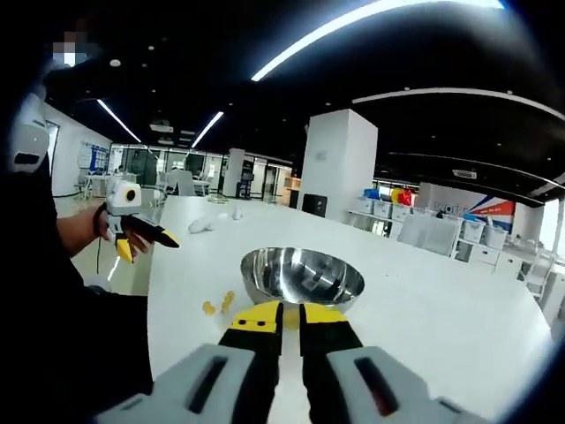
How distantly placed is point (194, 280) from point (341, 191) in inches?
115.61

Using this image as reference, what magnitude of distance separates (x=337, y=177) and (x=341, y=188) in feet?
0.655

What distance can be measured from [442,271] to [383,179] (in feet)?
21.513

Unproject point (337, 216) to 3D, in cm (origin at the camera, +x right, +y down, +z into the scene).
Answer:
(77.1, 6.8, 307.8)

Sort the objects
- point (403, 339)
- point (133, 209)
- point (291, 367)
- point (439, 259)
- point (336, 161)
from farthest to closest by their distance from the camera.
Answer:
point (336, 161) > point (439, 259) > point (133, 209) > point (403, 339) > point (291, 367)

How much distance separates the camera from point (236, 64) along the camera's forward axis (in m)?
2.152

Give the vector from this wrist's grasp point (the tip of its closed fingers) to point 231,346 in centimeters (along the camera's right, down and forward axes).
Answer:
(-3.6, 0.0, -6.8)

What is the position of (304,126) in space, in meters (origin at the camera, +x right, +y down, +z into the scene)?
(0.323, -2.276, 4.552)

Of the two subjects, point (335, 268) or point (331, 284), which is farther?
point (335, 268)

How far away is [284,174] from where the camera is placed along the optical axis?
5855 millimetres

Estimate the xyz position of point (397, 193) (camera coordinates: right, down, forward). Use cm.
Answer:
(147.1, -26.3, 228.6)

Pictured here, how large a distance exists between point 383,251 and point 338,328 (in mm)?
805

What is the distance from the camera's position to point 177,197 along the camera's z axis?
4.774ft

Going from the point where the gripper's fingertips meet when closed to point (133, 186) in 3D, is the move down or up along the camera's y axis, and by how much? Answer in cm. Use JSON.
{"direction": "up", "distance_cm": 10.7}

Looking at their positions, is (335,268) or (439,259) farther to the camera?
(439,259)

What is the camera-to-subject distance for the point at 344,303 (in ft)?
0.682

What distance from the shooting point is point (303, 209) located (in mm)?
3337

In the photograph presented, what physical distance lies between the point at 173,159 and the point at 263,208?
617.1 centimetres

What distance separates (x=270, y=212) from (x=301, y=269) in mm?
1083

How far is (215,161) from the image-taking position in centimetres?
620.3

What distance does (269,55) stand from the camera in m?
1.919

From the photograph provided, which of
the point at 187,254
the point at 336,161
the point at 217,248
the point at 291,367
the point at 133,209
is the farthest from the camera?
the point at 336,161

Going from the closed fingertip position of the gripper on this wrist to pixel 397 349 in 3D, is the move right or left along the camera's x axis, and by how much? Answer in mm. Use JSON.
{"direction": "right", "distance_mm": 158}

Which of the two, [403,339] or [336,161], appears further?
[336,161]

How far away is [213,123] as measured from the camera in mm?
4731

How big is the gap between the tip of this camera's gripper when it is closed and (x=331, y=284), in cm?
20.2

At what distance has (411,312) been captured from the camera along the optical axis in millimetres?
303
